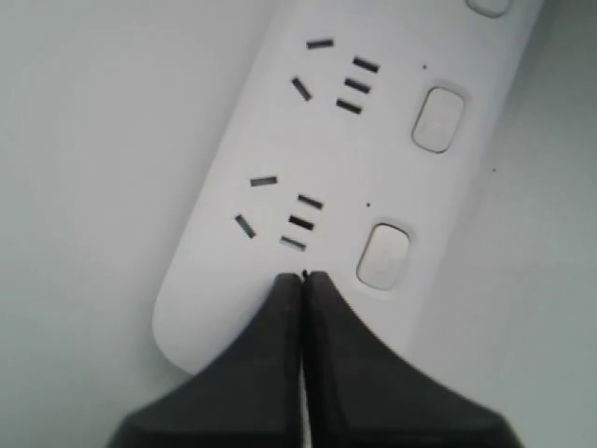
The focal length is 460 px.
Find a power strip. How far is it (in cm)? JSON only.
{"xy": [353, 147], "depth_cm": 13.5}
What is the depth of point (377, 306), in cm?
13.4
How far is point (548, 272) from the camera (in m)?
0.16
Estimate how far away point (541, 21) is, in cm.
15.7
